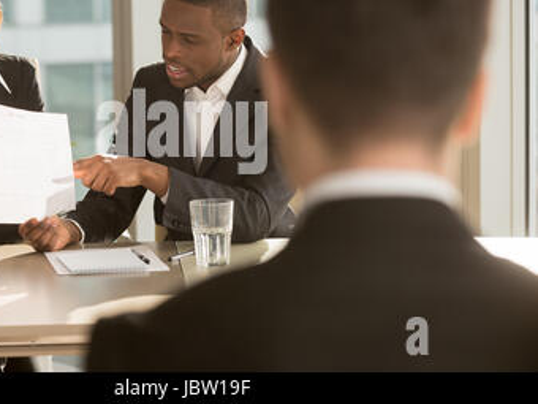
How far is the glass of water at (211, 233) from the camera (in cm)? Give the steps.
Edge pixels: (211, 198), (211, 267)
Physical size ≈ 15.5 cm
Size in pixels = 267 - 198 = 69 px
Focal length ≈ 930 px
Distance from the camera = focal length · physical size / size in pixels = 930 · 15.5 / 69 = 208.9 cm
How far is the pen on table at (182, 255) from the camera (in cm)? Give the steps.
Edge pixels: (168, 260), (194, 251)
Physical size ≈ 6.5 cm
Size in pixels = √((194 - 168)² + (260 - 251)²) = 28 px
Distance from the camera = focal length · physical size / size in pixels = 930 · 6.5 / 28 = 215.9 cm
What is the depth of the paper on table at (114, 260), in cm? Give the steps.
Edge pixels: (49, 262), (161, 259)
Physical size ≈ 25.7 cm
Size in pixels = √((161 - 49)² + (262 - 259)²) = 112 px
Distance from the camera = focal length · physical size / size in pixels = 930 · 25.7 / 112 = 213.4 cm
